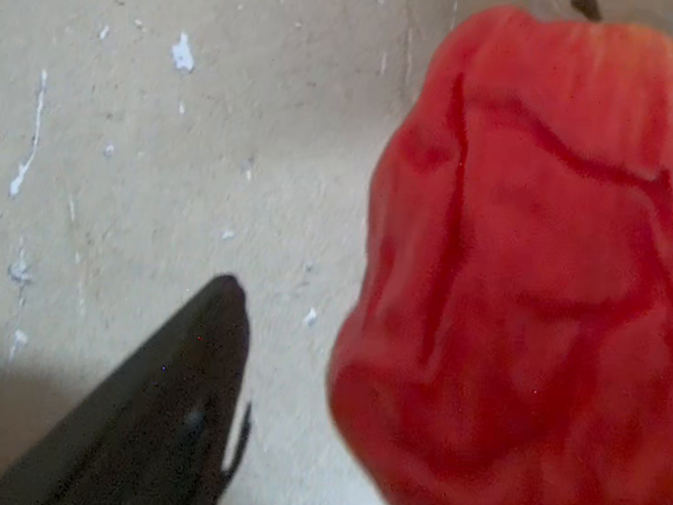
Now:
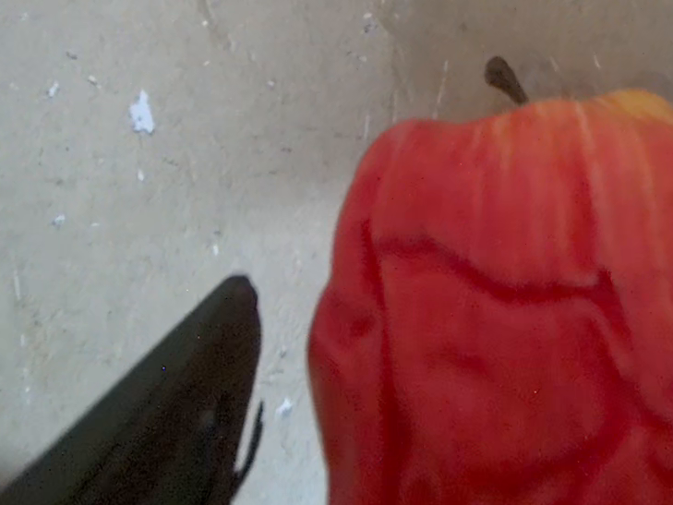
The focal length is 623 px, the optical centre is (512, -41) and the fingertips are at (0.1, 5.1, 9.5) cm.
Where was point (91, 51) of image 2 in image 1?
out of view
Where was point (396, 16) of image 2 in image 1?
out of view
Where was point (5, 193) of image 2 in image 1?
[61, 126]
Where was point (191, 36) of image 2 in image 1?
out of view
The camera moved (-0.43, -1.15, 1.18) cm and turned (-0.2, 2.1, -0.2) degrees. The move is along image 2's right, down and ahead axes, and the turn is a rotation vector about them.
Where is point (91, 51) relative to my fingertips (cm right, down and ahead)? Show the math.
Same point in image 1: out of view, so can't triangulate
Depth by eye ≈ 14.3 cm
Right of the camera = (x - centre x) × depth / focal length = (91 - 512) × 14.3 / 623 = -9.7 cm
Down from the camera = (y - centre y) × depth / focal length = (51 - (-41)) × 14.3 / 623 = 2.1 cm
From the fingertips = (right, down, depth) - fingertips = (-9.7, 2.1, 14.3) - (0.1, 5.1, 9.5) = (-9.8, -3.0, 4.8) cm
Between the fingers? no
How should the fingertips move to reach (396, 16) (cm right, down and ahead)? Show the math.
Same point in image 1: out of view, so can't triangulate
Depth by eye ≈ 13.5 cm
Right of the camera = (x - centre x) × depth / focal length = (396 - 512) × 13.5 / 623 = -2.5 cm
Down from the camera = (y - centre y) × depth / focal length = (16 - (-41)) × 13.5 / 623 = 1.2 cm
From the fingertips = (right, down, depth) - fingertips = (-2.5, 1.2, 13.5) - (0.1, 5.1, 9.5) = (-2.6, -3.9, 4.0) cm
Between the fingers? no
